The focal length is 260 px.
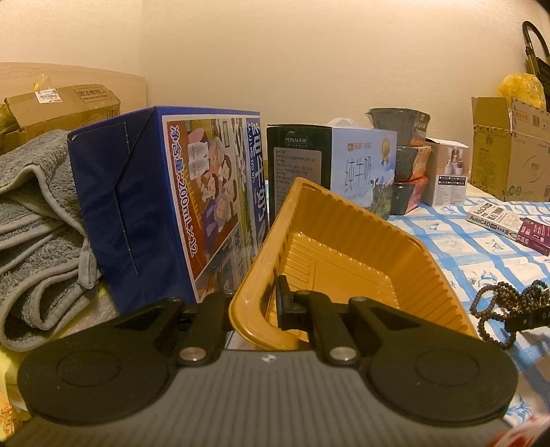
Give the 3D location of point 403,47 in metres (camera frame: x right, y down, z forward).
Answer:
(0.698, -0.869, 0.953)

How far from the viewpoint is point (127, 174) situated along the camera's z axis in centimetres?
14.3

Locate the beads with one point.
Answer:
(495, 299)

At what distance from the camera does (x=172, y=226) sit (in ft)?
0.499

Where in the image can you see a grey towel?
[37,220]

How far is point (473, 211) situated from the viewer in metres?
0.508

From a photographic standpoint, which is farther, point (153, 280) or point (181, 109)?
point (153, 280)

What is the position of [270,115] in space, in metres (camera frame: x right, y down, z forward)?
(0.014, -0.494, 1.172)

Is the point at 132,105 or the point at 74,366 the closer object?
the point at 74,366

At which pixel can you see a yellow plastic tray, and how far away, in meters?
(347, 213), 0.332 meters

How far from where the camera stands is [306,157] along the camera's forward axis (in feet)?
1.182

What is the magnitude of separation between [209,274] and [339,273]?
16.5 centimetres

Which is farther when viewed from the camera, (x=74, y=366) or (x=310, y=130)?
(x=310, y=130)

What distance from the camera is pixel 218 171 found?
0.714 feet

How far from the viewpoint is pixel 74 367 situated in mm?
40

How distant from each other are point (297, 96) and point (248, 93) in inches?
9.52

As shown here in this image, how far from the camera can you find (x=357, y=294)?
0.266m

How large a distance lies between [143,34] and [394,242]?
153.1 cm

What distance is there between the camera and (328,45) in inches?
39.84

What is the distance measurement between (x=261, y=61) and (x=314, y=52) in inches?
10.12
